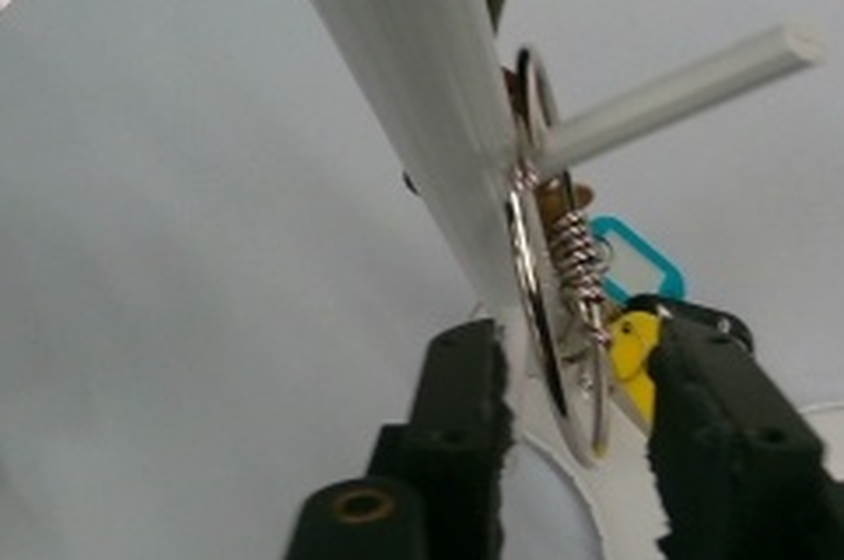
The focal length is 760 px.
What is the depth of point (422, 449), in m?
0.077
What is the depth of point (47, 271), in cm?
30.7
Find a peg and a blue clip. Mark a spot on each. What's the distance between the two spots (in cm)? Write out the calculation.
Peg: pixel (681, 85), depth ≈ 11.2 cm
Blue clip: pixel (632, 250), depth ≈ 27.0 cm
Offset in the image plane ≈ 1.8 cm
Depth offset = 27.0 − 11.2 = 15.8 cm
Straight-line distance = √(offset in the image plane² + depth offset²) = √(1.8² + 15.8²) = 15.9 cm
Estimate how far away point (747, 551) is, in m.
0.078
